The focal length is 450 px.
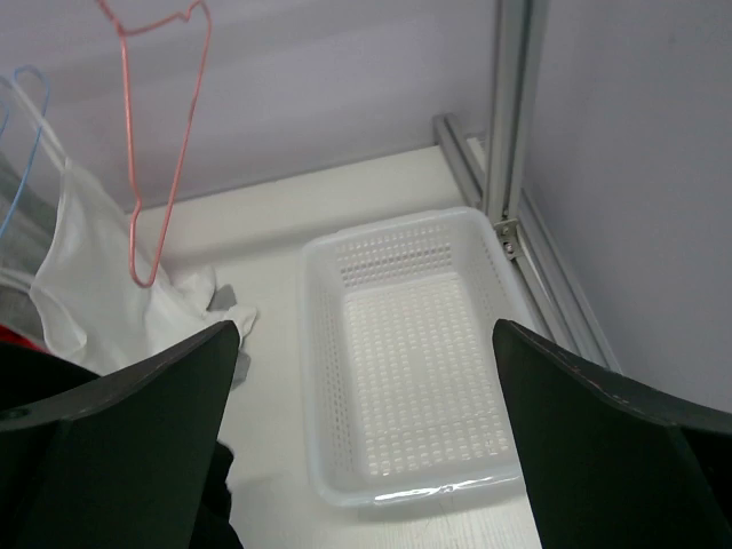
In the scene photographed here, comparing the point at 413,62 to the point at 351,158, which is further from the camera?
the point at 351,158

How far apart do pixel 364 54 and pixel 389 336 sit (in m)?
0.473

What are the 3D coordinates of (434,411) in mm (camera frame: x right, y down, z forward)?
(84, 164, 560)

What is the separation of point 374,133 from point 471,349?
0.476 m

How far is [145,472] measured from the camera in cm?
9.1

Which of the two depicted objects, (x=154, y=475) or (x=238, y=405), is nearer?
(x=154, y=475)

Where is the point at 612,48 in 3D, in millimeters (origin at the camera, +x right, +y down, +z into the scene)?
(257, -243, 462)

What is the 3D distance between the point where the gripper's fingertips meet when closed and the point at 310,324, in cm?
41.1

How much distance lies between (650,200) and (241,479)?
0.565 m

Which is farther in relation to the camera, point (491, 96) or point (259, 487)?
point (259, 487)

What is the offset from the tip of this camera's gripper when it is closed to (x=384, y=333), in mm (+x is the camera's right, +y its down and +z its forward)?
(26, 58, 487)

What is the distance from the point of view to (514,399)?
0.433 feet

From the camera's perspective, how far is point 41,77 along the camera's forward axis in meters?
0.683

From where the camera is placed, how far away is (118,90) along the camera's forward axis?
74.0 centimetres

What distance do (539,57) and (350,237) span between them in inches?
12.14

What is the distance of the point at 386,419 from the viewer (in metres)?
0.565

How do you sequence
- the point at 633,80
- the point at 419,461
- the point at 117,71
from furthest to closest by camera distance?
the point at 117,71, the point at 419,461, the point at 633,80

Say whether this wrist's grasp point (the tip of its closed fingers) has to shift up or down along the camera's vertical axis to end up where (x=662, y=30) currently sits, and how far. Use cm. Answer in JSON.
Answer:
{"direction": "up", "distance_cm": 23.6}

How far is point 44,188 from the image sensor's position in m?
0.586

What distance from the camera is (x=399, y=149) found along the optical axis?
35.23 inches

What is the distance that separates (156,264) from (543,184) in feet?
2.101

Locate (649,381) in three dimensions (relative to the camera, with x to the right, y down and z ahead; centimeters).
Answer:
(33.6, 12.1, 52.8)

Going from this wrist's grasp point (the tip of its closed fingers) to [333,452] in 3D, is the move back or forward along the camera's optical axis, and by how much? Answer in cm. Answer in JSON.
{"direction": "forward", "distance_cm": 33.3}

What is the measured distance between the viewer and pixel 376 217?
0.774 meters

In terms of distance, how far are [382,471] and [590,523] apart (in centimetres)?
47.8

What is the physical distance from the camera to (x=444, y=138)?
823 millimetres

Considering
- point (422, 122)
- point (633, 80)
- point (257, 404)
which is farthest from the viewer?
point (422, 122)
